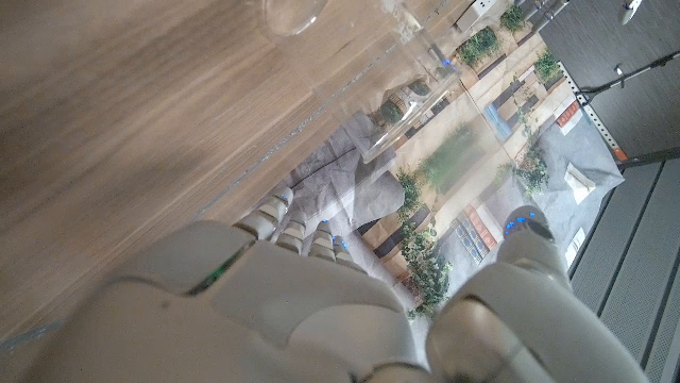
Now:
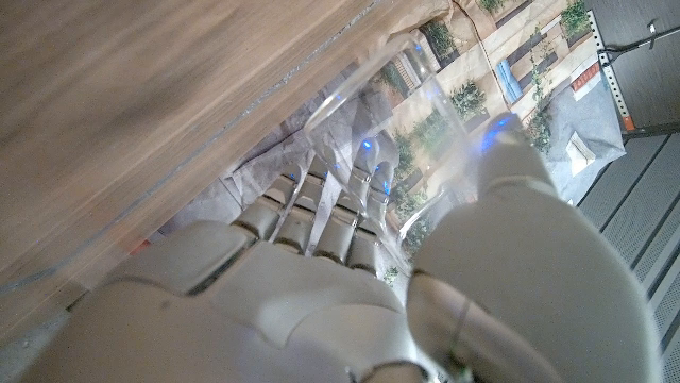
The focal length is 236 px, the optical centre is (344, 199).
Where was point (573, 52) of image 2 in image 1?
[551, 94]
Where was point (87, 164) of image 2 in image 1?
[137, 199]
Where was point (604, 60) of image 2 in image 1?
[582, 100]
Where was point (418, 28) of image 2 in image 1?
[406, 86]
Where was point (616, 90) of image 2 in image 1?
[600, 126]
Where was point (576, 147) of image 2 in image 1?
[574, 177]
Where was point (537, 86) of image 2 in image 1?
[524, 124]
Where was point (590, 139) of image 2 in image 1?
[586, 169]
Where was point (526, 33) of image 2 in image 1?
[506, 81]
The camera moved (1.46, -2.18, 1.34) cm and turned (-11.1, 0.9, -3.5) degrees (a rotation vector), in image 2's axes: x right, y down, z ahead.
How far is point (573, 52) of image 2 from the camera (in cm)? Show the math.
In image 1: (551, 94)
Lens distortion: small, but non-square pixels can throw off triangulation
Estimated depth ≈ 87.4 cm
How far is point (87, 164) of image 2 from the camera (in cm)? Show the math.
In image 1: (137, 199)
Lens distortion: small
Corrected for the turn = (137, 199) rotated by (11.1, -0.9, 3.5) degrees = (127, 139)
Parallax in x = 127 − 87 = 40 px
Pixels from centre = 127 − 344 = -217 px
Depth = (focal length × move right − pixels from centre × move ahead) / parallax = (236 × 1.46 − (-217) × 1.34) / 40 = (344.56 − (-290.78)) / 40 = 635.34 / 40 = 15.9 cm
